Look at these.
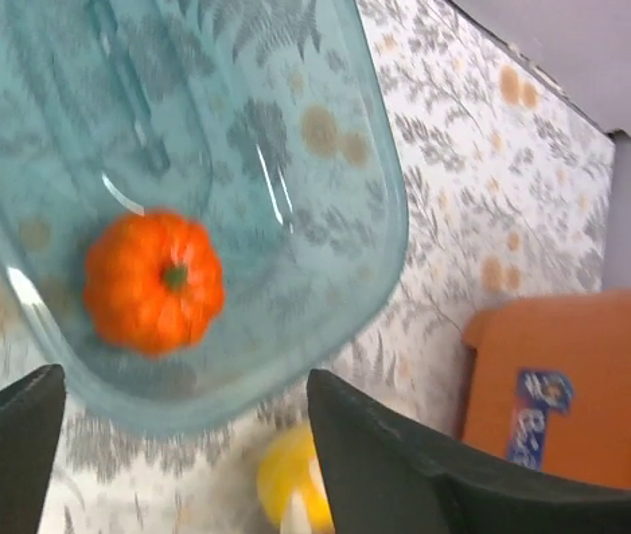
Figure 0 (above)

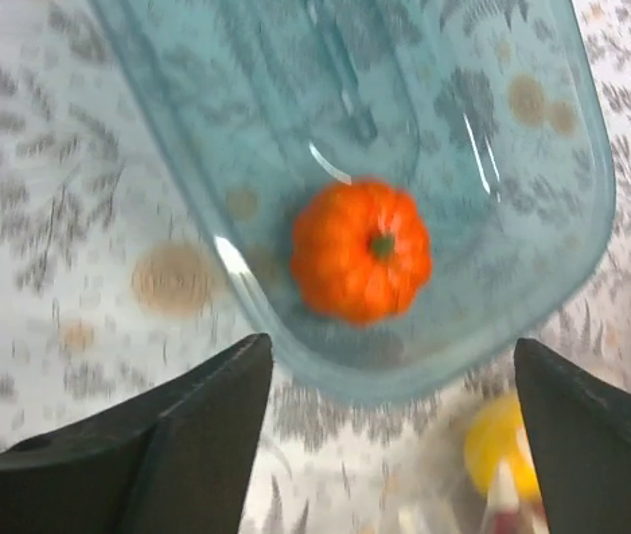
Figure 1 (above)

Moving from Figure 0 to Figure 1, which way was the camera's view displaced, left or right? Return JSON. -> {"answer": "left"}
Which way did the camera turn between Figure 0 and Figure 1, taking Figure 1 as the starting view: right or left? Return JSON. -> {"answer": "right"}
